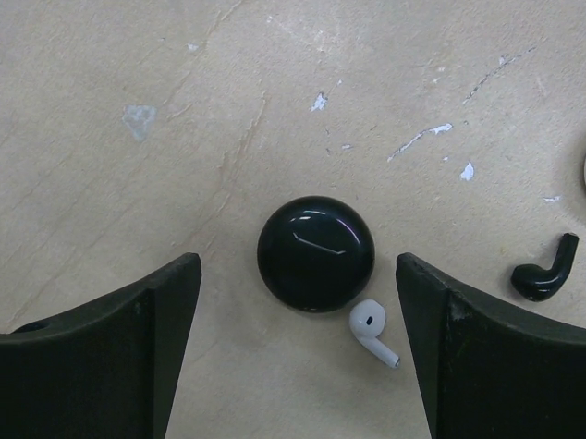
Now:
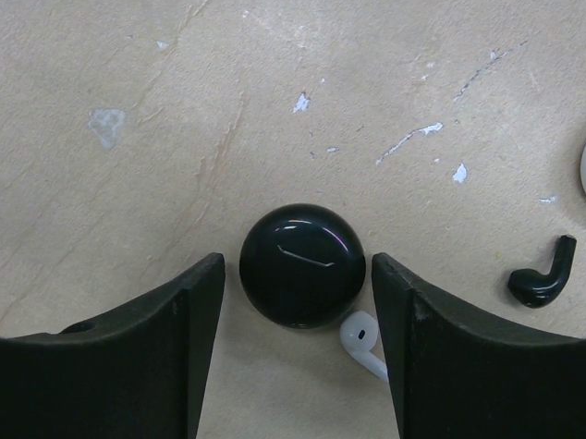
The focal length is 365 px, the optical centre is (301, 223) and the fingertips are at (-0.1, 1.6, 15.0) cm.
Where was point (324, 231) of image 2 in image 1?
[337, 222]
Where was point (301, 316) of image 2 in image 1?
[313, 301]
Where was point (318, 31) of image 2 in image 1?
[336, 36]
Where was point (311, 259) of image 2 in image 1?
[324, 247]
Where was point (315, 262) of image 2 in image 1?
[328, 250]
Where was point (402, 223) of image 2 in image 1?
[411, 217]
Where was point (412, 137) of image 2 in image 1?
[423, 136]
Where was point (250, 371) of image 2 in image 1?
[264, 354]
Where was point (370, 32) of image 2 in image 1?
[385, 38]
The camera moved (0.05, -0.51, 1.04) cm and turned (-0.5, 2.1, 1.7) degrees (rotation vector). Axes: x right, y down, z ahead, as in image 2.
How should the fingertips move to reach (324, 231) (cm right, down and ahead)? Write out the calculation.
Same point in image 1: (337, 222)
Lens distortion: small
With the camera's turn undone = (337, 222) rotated by (0.5, -2.1, -1.7) degrees = (323, 218)
Shift in y = 218 - 231 = -13 px
Pixels from centre = 218 - 223 = -5 px
Depth = (focal length * move down - pixels from centre * move ahead) / shift = (365 * (-0.51) - (-5) * 1.04) / (-13) = (-186.15 - (-5.2)) / (-13) = -180.95 / (-13) = 13.9 cm
Right of the camera = (x - centre x) * depth / focal length = (324 - 301) * 13.9 / 365 = 0.9 cm
Down from the camera = (y - centre y) * depth / focal length = (231 - 223) * 13.9 / 365 = 0.3 cm
From the fingertips = (right, down, depth) - fingertips = (0.9, 0.3, 13.9) - (-0.1, 1.6, 15.0) = (1.0, -1.3, -1.1) cm
Between the fingers? maybe
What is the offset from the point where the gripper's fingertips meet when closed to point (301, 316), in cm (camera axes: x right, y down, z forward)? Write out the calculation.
Same point in image 1: (313, 301)
Lens distortion: small
With the camera's turn undone = (313, 301) rotated by (0.5, -2.1, -1.7) degrees = (302, 297)
Shift in y = 297 - 316 = -19 px
Pixels from centre = 297 - 223 = 74 px
Depth = (focal length * move down - pixels from centre * move ahead) / shift = (365 * (-0.51) - 74 * 1.04) / (-19) = (-186.15 - 76.96) / (-19) = -263.11 / (-19) = 13.8 cm
Right of the camera = (x - centre x) * depth / focal length = (301 - 301) * 13.8 / 365 = 0.0 cm
Down from the camera = (y - centre y) * depth / focal length = (316 - 223) * 13.8 / 365 = 3.5 cm
From the fingertips = (right, down, depth) - fingertips = (0.0, 3.5, 13.8) - (-0.1, 1.6, 15.0) = (0.1, 1.9, -1.2) cm
Between the fingers? yes
